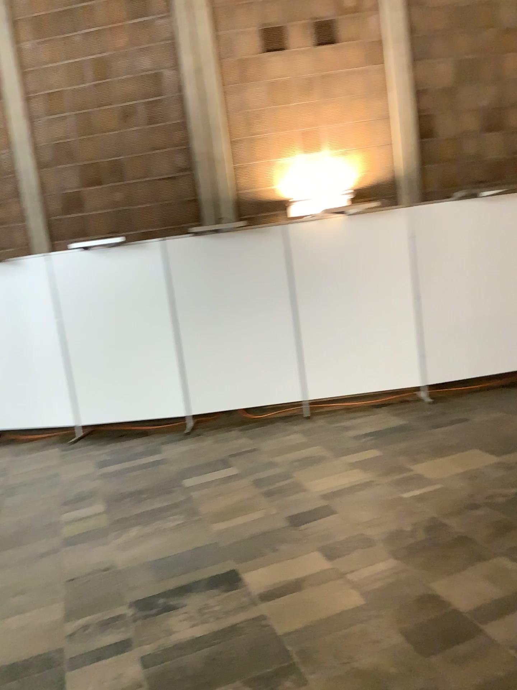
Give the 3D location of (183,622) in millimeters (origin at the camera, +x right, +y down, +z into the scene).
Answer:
(-352, 1352, 2697)

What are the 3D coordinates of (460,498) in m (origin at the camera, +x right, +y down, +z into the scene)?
(1.27, 1.01, 3.56)

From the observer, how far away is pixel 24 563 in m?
3.50

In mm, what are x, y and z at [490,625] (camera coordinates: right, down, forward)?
(984, 1216, 2404)

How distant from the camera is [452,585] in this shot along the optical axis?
8.87 feet

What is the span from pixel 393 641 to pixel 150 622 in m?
1.14

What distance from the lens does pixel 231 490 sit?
165 inches

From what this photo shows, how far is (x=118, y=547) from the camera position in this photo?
3.54 m

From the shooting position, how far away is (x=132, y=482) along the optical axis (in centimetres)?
462

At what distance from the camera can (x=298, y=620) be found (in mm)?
2611

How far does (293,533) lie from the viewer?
3.40 m

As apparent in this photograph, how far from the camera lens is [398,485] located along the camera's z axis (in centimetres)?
387

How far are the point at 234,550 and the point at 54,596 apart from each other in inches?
39.8

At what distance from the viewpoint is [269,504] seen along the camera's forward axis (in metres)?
3.87
